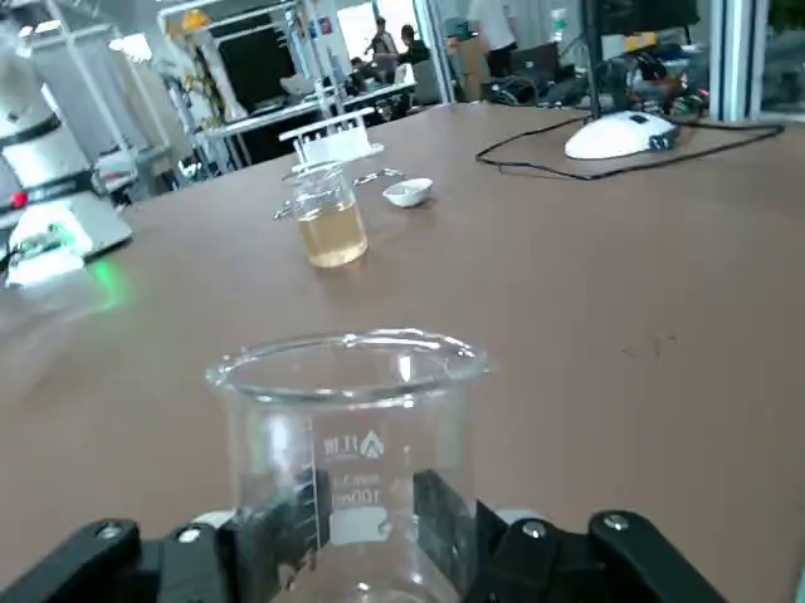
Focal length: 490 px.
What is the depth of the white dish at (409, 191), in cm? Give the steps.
Real size ≈ 6.0 cm
Edge pixels: (386, 197), (430, 189)
Apparent size = √((430 - 386)² + (197 - 189)²) = 45 px
Depth = focal length · real size / apparent size = 490 · 6.0 / 45 = 65.3 cm
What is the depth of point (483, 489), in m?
0.224
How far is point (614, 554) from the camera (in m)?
0.090
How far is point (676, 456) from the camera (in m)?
0.212
